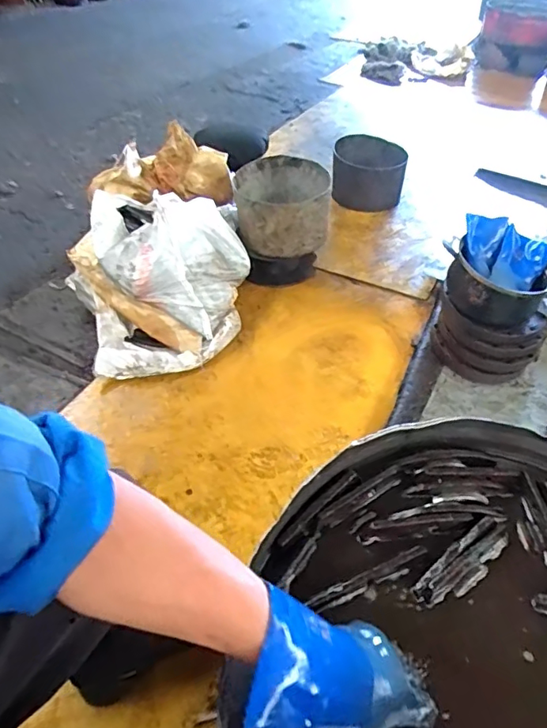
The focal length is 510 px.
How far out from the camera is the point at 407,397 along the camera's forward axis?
47.89 inches

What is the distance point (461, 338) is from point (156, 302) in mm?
766

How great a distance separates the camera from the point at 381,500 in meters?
0.672

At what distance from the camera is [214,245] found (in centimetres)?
135.0

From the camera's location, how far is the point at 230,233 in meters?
1.461

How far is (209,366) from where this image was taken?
1.315m

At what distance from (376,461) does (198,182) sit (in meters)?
1.089

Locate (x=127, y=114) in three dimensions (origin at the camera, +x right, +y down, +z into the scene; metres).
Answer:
(-0.654, -1.138, 2.258)

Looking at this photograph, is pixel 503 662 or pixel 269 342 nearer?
pixel 503 662

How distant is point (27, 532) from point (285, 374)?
975mm

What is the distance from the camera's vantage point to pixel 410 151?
7.476 ft

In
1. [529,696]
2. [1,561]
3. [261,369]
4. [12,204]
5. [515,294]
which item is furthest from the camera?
[12,204]

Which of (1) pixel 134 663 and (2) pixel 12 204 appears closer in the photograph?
(1) pixel 134 663

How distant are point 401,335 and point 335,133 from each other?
4.514 feet

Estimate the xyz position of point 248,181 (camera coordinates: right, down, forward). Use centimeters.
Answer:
(-7.4, -57.5, 153.7)

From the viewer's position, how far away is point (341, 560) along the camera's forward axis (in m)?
0.636

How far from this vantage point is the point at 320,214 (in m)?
1.413

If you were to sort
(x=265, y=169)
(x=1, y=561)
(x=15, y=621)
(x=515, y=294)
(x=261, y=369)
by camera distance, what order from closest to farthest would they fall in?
(x=1, y=561)
(x=15, y=621)
(x=515, y=294)
(x=261, y=369)
(x=265, y=169)

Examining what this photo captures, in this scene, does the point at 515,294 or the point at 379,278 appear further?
the point at 379,278

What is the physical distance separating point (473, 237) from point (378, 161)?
745 millimetres

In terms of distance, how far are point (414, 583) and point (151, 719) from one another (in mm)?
497

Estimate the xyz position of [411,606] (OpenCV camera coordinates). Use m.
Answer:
(0.156, 0.266, 0.585)

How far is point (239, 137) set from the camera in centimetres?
168.0
